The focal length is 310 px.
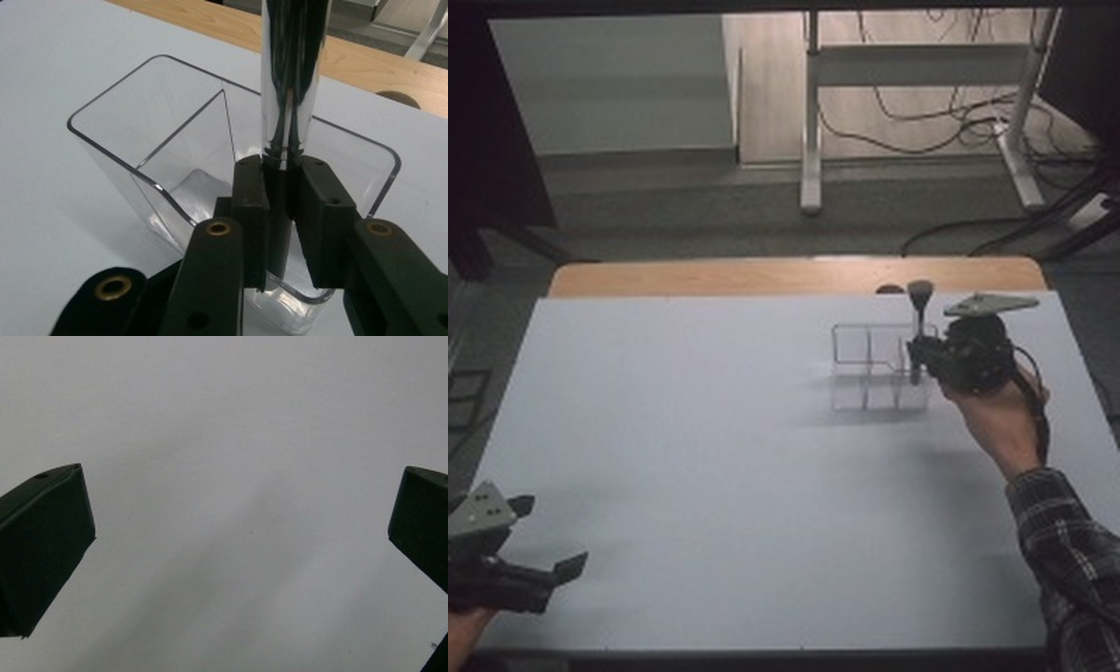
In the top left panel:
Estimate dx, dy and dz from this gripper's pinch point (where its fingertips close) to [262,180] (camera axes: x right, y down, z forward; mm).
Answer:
(-7, -3, -19)

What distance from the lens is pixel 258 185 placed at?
0.087 m

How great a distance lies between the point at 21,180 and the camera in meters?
0.261

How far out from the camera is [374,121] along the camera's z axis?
0.806ft

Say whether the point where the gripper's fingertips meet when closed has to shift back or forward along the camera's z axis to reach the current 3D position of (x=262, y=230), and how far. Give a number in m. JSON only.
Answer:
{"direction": "back", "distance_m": 0.034}

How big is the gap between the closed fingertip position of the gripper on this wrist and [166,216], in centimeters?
5.3

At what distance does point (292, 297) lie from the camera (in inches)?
3.25

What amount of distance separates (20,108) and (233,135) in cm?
25.4

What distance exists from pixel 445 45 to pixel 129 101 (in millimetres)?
1572

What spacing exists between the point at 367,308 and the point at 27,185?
0.270 m

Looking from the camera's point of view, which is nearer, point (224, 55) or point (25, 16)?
point (224, 55)

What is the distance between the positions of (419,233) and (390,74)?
0.626 ft

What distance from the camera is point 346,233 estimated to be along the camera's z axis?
73 mm

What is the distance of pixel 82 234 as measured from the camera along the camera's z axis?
223 mm

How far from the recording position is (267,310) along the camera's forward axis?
0.162 metres

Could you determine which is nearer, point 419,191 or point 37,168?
point 419,191

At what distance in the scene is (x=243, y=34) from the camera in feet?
1.255

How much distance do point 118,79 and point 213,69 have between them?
9.9 centimetres

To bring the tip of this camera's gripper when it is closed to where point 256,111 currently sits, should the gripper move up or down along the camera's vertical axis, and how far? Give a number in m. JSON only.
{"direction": "up", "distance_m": 0.033}

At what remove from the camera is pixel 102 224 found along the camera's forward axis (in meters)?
0.225

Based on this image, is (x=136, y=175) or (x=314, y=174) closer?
(x=314, y=174)

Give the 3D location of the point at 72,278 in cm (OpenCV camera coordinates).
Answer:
(-9.7, 7.1, 20.5)

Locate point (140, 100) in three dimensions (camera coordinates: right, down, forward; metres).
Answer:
(-0.043, -0.036, 0.164)

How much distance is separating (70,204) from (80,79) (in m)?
0.158

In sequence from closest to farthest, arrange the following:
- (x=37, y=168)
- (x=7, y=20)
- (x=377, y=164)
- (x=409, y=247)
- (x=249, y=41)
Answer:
(x=409, y=247) < (x=377, y=164) < (x=37, y=168) < (x=249, y=41) < (x=7, y=20)

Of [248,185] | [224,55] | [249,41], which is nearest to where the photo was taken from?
[248,185]

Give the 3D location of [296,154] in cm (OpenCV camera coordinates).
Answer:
(2.2, -0.4, 9.0)
